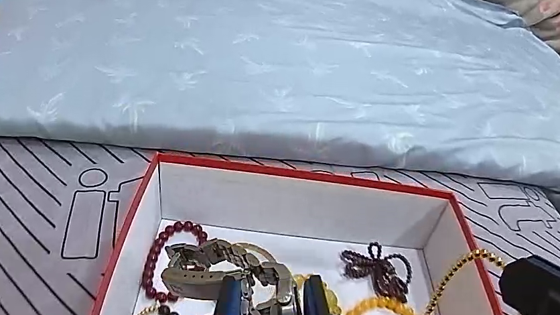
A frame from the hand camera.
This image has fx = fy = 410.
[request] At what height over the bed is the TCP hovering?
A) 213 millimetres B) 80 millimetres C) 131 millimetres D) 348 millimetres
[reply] C
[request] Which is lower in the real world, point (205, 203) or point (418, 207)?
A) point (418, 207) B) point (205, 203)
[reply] B
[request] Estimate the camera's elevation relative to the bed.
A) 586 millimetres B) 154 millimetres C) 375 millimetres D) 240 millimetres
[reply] D
